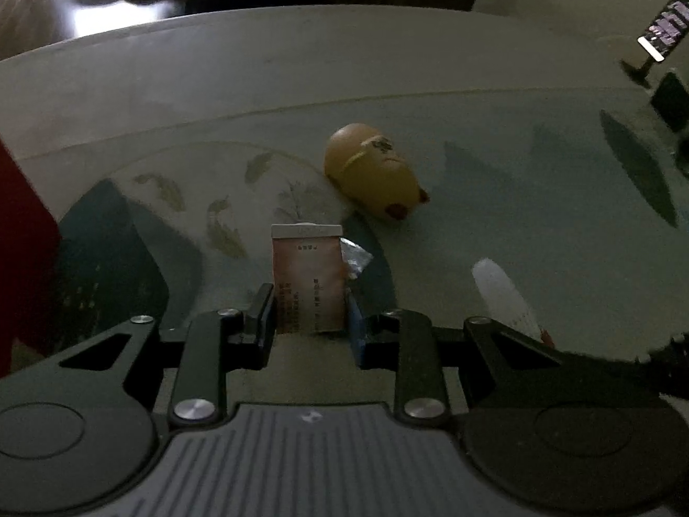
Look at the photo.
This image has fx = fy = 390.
If the small pink sachet at (308, 286) and the yellowish pig-shaped toy were towed in a line straight toward the camera, would the yellowish pig-shaped toy be in front?
No.

Suppose a radar at the camera lens pinged once. Would the echo off the yellowish pig-shaped toy arrive before the echo off the small pink sachet at (308, 286)?
No.

If the photo is revealed on screen with a downward wipe, which of the yellowish pig-shaped toy or the small pink sachet at (308, 286) shows up first?
The yellowish pig-shaped toy.

